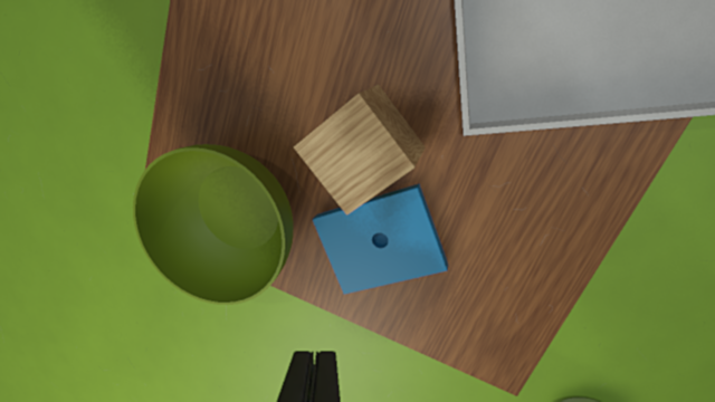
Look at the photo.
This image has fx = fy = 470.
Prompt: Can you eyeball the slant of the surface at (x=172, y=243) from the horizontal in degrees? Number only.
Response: 69

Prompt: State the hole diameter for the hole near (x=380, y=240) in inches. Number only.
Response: 0.4

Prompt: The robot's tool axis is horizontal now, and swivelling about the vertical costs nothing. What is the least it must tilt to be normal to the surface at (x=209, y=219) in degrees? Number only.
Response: 88

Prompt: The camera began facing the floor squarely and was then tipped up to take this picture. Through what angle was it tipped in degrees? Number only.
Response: 24

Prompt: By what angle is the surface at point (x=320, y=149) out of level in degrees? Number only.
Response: 0

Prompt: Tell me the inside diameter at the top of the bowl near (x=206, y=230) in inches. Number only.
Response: 4.1

